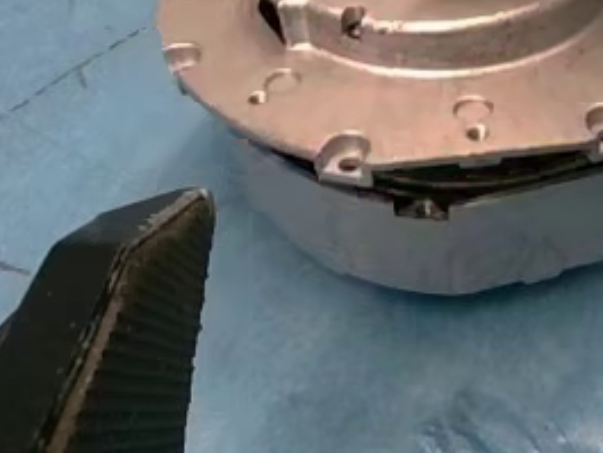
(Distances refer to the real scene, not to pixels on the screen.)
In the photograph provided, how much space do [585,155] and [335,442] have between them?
0.060 metres

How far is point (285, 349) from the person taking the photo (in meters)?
0.156

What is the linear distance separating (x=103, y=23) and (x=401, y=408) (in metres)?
0.124

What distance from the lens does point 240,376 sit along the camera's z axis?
155mm

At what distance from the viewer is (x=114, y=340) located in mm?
76

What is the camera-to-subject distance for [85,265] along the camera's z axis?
83 mm

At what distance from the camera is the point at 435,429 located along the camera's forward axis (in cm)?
14.2

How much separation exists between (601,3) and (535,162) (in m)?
0.028

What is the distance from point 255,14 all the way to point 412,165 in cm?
4.4

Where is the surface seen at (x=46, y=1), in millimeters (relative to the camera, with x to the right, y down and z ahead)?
(-63, -57, 228)

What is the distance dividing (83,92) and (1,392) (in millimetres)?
144

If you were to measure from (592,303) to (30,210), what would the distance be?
11.1cm

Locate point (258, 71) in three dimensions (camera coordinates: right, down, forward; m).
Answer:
(-0.006, -0.024, 0.139)

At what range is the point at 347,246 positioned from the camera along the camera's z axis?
141mm

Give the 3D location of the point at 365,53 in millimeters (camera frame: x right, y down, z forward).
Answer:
(10, -26, 133)

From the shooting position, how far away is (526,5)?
12.4 centimetres

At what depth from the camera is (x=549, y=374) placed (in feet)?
0.469

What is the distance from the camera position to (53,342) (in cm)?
7.4
